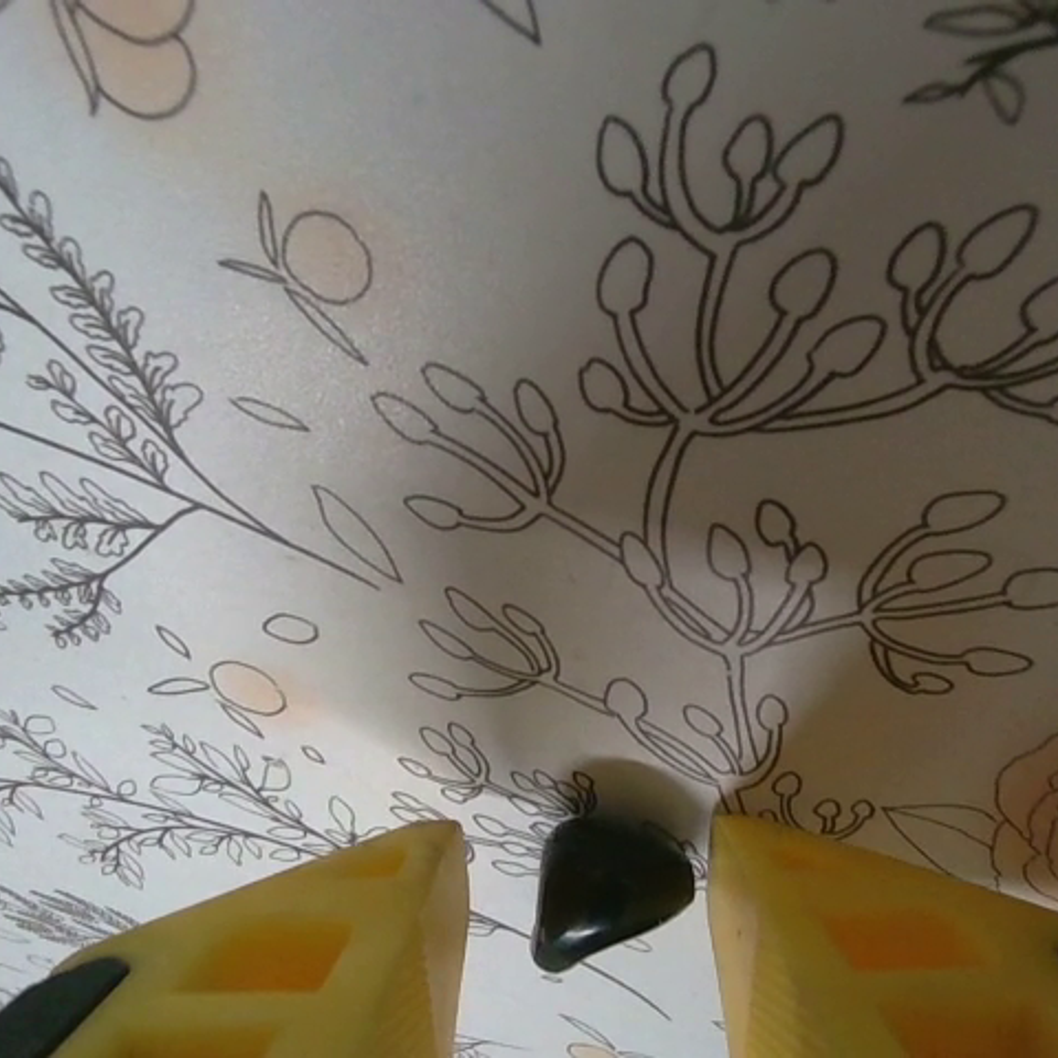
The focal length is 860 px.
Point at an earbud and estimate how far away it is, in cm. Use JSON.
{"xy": [613, 889], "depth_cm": 9.1}
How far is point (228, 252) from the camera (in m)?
0.06
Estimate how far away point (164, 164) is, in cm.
5.9
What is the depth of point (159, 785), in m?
0.12
